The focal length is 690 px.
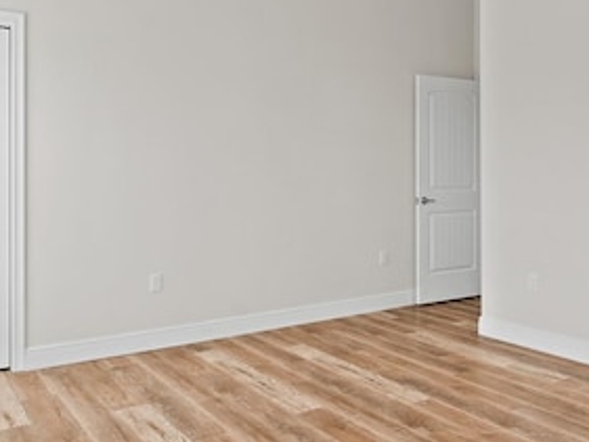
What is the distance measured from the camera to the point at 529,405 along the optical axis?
3.49m

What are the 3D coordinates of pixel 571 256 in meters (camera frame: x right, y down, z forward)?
(1.74, 0.22, 4.28)

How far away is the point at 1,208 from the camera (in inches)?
164

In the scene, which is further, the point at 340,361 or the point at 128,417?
the point at 340,361

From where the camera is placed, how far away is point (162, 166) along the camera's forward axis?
184 inches

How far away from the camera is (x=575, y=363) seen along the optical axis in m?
4.20

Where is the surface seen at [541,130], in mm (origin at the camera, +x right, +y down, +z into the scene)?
(1617, -593, 4422)

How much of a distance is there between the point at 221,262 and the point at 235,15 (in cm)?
179

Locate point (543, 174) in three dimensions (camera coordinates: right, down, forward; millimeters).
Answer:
(1628, -305, 4428)

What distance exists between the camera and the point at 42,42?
4.20 meters

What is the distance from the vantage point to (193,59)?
4.76 meters

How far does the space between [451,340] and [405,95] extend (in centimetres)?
218

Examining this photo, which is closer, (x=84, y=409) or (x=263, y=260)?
(x=84, y=409)

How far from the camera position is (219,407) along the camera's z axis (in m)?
3.54

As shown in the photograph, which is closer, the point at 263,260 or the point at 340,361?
the point at 340,361

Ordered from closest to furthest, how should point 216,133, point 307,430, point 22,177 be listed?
point 307,430, point 22,177, point 216,133

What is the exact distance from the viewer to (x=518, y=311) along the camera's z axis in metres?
4.65

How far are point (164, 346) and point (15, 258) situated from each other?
113cm

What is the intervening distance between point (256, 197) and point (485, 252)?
170 cm

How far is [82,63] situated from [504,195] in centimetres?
293

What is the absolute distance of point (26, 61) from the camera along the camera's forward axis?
4142mm

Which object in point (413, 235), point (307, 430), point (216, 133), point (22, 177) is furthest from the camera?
point (413, 235)

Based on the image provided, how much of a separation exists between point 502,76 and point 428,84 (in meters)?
1.28
